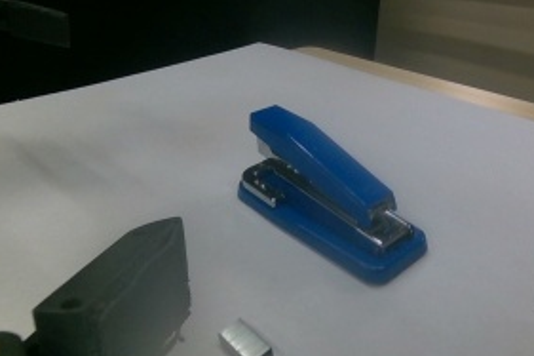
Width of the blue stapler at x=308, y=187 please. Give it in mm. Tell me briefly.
55 millimeters, roughly.
